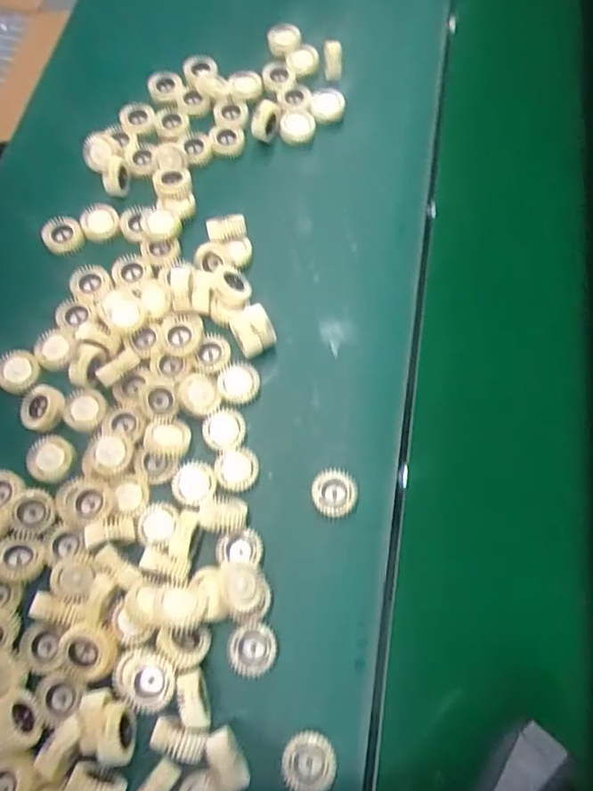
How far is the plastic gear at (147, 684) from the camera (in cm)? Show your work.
Opposite edges: (146, 647), (146, 714)
Actual span ≈ 4.0 cm
Span in pixels = 714 − 647 = 67 px
Focal length ≈ 570 px
Depth = focal length × actual span ÷ span in pixels = 570 × 4.0 ÷ 67 = 34.0 cm
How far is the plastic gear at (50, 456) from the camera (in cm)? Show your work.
Opposite edges: (26, 459), (74, 459)
Actual span ≈ 3.4 cm
Span in pixels = 74 − 26 = 48 px
Depth = focal length × actual span ÷ span in pixels = 570 × 3.4 ÷ 48 = 40.4 cm
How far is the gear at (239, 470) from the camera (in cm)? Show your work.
Opposite edges: (236, 448), (236, 493)
Actual span ≈ 3.1 cm
Span in pixels = 493 − 448 = 45 px
Depth = focal length × actual span ÷ span in pixels = 570 × 3.1 ÷ 45 = 39.3 cm
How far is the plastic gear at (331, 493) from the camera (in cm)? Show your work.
Opposite edges: (334, 469), (334, 519)
Actual span ≈ 3.4 cm
Span in pixels = 519 − 469 = 50 px
Depth = focal length × actual span ÷ span in pixels = 570 × 3.4 ÷ 50 = 38.8 cm
